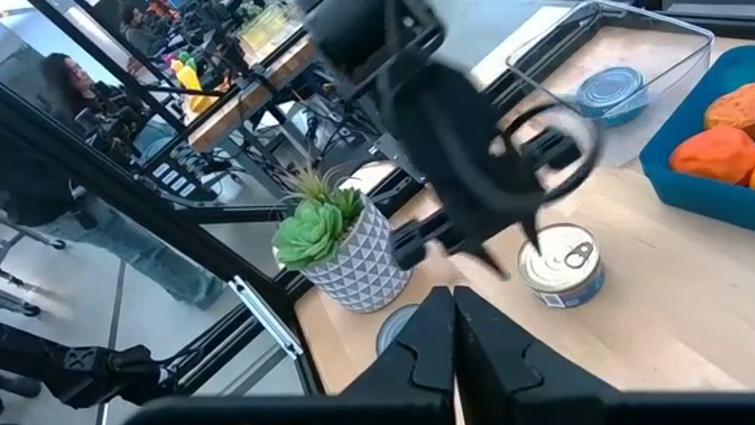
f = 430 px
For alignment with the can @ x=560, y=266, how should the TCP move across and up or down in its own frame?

right 13.7 centimetres, down 13.0 centimetres

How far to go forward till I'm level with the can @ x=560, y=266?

about 29.8 centimetres

